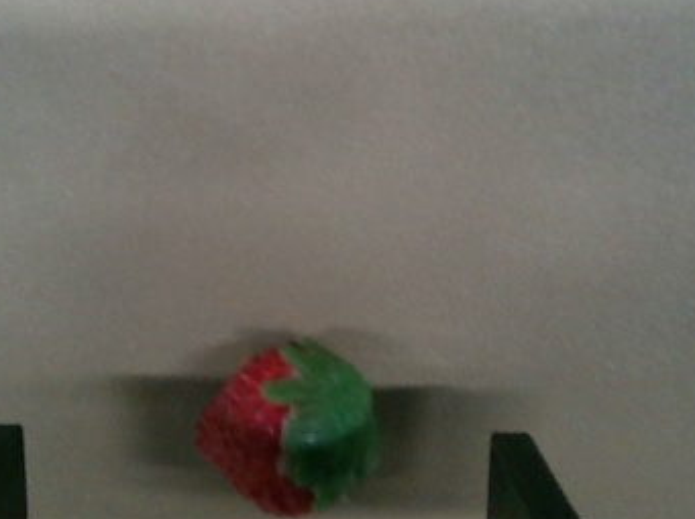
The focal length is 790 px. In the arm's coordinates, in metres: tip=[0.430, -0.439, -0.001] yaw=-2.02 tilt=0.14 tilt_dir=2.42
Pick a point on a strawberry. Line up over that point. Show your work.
Strawberry: at (290, 432)
Where the gripper would land: (258, 475)
Error right in the picture ≈ 0.009 m
Error up in the picture ≈ 0.019 m
Picture right, in the arm's axes = (cos(yaw), sin(yaw)) = (cos(-2.02), sin(-2.02)) = (-0.434, -0.901)
Picture up, in the arm's axes = (-sin(yaw), cos(yaw)) = (0.901, -0.434)
Move = error right · picture right + error up · picture up = 0.009 · (-0.434, -0.901) + 0.019 · (0.901, -0.434) = (0.013, -0.016) m
Goal = tip + move = (0.430, -0.439) + (0.013, -0.016) = (0.443, -0.455) m
Length of the move = √(0.013² + (-0.016)²) = 0.021 m
Lined up already (within 0.02 m)? 0.021 ≥ 0.02, so no
